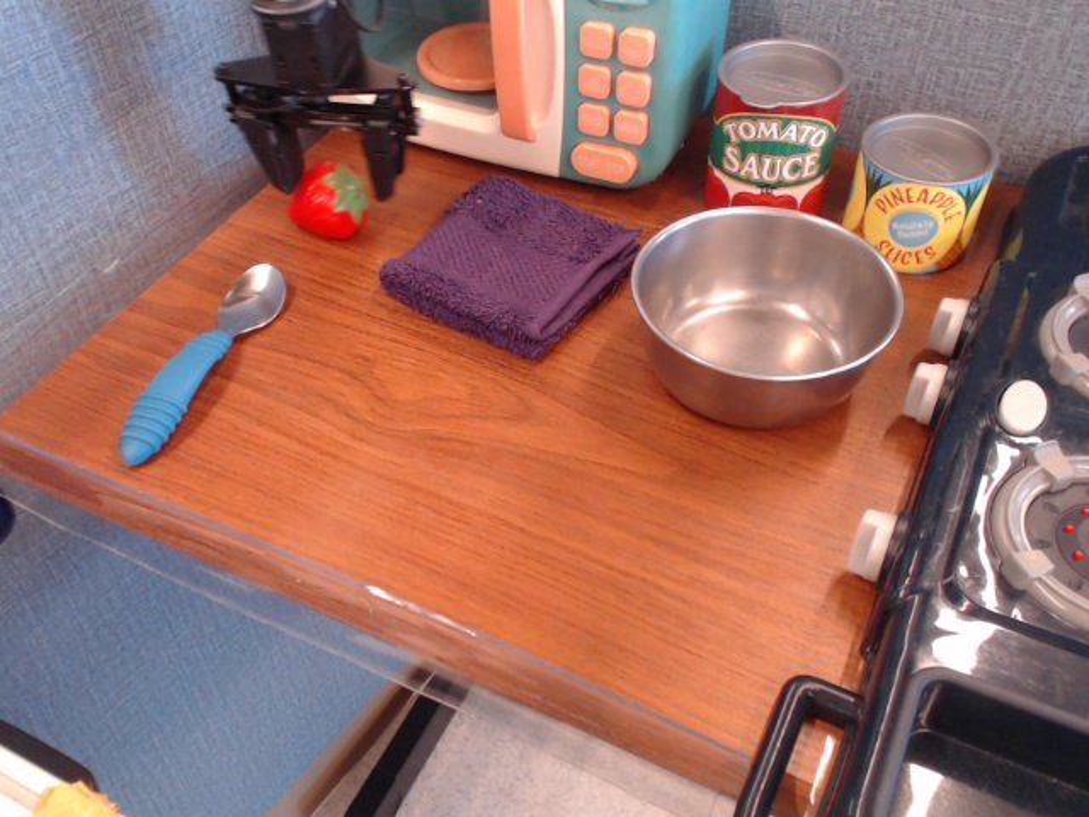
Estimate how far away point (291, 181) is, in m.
0.554
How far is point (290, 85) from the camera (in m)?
0.496
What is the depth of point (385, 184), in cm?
53.1
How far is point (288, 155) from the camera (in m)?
0.546
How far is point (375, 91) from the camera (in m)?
0.493
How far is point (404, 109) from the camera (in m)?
0.505
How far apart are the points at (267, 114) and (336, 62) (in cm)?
5.0
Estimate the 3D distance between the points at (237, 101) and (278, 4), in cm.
7.6
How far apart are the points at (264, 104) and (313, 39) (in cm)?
6.2
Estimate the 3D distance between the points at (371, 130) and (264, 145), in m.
0.062
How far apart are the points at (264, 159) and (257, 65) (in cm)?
4.6
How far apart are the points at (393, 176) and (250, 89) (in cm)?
8.2
